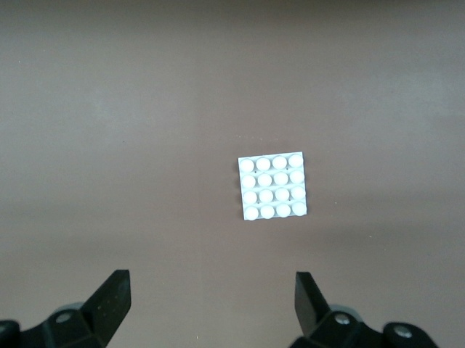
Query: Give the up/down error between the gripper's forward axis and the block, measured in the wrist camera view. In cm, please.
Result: up: 0.8cm
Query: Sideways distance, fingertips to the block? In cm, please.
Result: right: 8.9cm
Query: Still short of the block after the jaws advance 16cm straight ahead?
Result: yep
